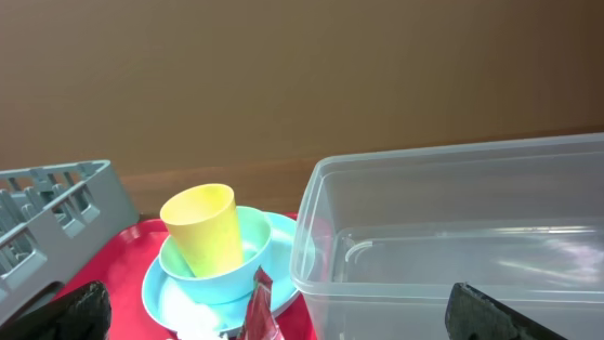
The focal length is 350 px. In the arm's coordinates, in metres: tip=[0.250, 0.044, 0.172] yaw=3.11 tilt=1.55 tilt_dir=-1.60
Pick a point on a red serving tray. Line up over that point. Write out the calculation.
Red serving tray: at (116, 267)
Where the gripper would land: below the image
Gap right in the image ≈ -0.241 m
Gap up in the image ≈ 0.267 m
Image right, in the arm's axes = (cos(yaw), sin(yaw)) = (cos(3.11), sin(3.11)) = (-1.000, 0.032)
Image up, in the arm's axes = (-sin(yaw), cos(yaw)) = (-0.032, -1.000)
Move = gap right × image right + gap up × image up = -0.241 × (-1.000, 0.032) + 0.267 × (-0.032, -1.000) = (0.232, -0.275) m
Target = tip + move = (0.250, 0.044) + (0.232, -0.275) = (0.482, -0.231) m
Length of the move = √(0.232² + (-0.275)²) = 0.360 m
Already lined up (within 0.02 m)? 0.360 ≥ 0.02, so no
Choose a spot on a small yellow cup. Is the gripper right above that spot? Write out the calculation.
Small yellow cup: at (206, 223)
Where the gripper would land: below the image
Gap right in the image ≈ -0.085 m
Gap up in the image ≈ 0.194 m
Image right, in the arm's axes = (cos(yaw), sin(yaw)) = (cos(3.11), sin(3.11)) = (-1.000, 0.032)
Image up, in the arm's axes = (-sin(yaw), cos(yaw)) = (-0.032, -1.000)
Move = gap right × image right + gap up × image up = -0.085 × (-1.000, 0.032) + 0.194 × (-0.032, -1.000) = (0.079, -0.197) m
Target = tip + move = (0.250, 0.044) + (0.079, -0.197) = (0.329, -0.153) m
Length of the move = √(0.079² + (-0.197)²) = 0.212 m
Lined up (within 0.02 m)? 0.212 ≥ 0.02, so no
